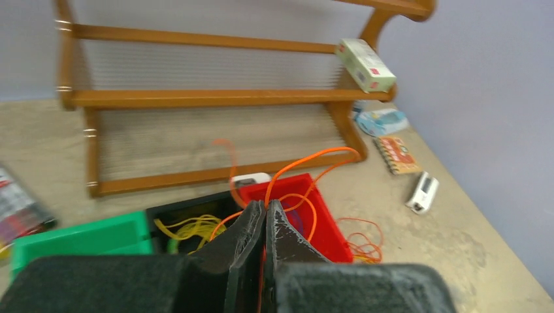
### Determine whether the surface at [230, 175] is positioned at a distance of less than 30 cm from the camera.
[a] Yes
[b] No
b

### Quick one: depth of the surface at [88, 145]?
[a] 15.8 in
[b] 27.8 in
a

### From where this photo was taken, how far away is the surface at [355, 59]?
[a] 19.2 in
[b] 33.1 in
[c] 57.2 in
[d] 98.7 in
a

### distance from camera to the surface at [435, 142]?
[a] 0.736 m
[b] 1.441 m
a

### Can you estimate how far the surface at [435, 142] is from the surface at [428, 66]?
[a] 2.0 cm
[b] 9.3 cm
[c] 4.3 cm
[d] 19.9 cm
d

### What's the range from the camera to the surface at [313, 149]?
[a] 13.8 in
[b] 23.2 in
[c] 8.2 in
b

